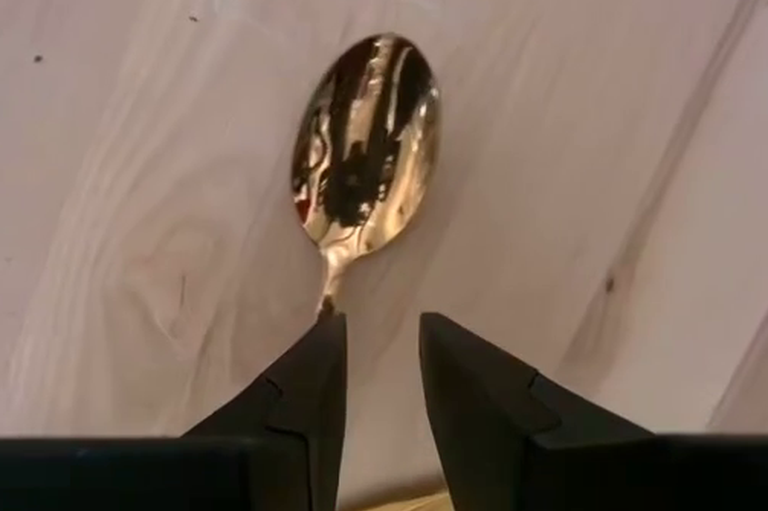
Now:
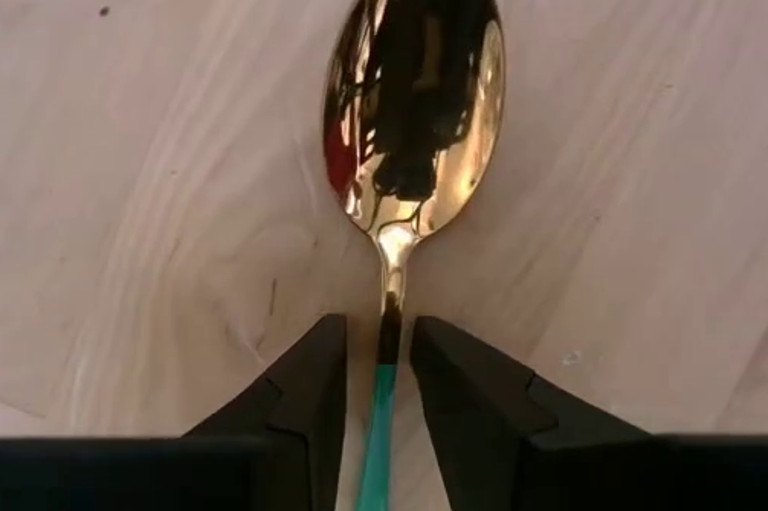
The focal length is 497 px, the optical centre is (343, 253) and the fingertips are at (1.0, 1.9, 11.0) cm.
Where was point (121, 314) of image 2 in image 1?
[59, 305]
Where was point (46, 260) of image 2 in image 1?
out of view
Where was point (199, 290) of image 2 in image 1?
[122, 284]
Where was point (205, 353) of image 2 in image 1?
[128, 334]
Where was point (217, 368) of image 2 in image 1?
[138, 346]
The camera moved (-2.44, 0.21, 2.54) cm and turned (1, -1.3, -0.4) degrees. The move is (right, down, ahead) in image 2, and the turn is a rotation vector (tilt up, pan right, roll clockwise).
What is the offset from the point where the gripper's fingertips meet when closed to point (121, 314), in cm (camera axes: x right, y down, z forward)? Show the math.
In image 1: (59, 305)
Lens distortion: small
With the camera's turn undone = (59, 305) rotated by (-1, 1.3, 0.4) degrees = (73, 311)
Shift in x = 73 - 121 = -48 px
Pixels from centre = 73 - 343 = -270 px
Depth = (focal length · move right - pixels from centre · move ahead) / shift = (497 · (-2.44) - (-270) · 2.54) / (-48) = (-1212.68 - (-685.8)) / (-48) = -526.88 / (-48) = 11.0 cm
Right of the camera = (x - centre x) · depth / focal length = (121 - 343) · 11.0 / 497 = -4.9 cm
Down from the camera = (y - centre y) · depth / focal length = (314 - 253) · 11.0 / 497 = 1.4 cm
From the fingertips = (right, down, depth) - fingertips = (-4.9, 1.4, 11.0) - (1.0, 1.9, 11.0) = (-5.9, -0.5, 0.0) cm
Between the fingers? no
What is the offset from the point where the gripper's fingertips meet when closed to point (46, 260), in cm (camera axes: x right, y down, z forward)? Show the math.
In image 1: out of view, so can't triangulate
Depth ≈ 10.3 cm
Right of the camera = (x - centre x) · depth / focal length = (46 - 343) · 10.3 / 497 = -6.2 cm
Down from the camera = (y - centre y) · depth / focal length = (260 - 253) · 10.3 / 497 = 0.1 cm
From the fingertips = (right, down, depth) - fingertips = (-6.2, 0.1, 10.3) - (1.0, 1.9, 11.0) = (-7.2, -1.8, -0.7) cm
Between the fingers? no
